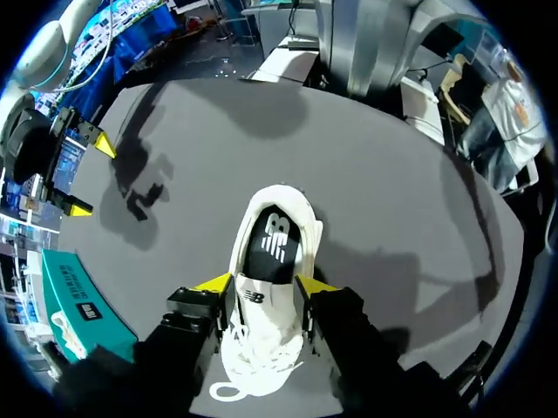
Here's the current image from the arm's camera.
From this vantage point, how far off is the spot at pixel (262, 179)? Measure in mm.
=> 273
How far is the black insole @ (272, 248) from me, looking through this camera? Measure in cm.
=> 21.2
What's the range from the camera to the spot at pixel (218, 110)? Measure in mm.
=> 319
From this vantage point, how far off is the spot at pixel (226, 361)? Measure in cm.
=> 16.3
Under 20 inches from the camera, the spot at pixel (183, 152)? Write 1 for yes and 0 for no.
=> 1
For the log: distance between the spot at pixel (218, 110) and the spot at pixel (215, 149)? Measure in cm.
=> 9.7
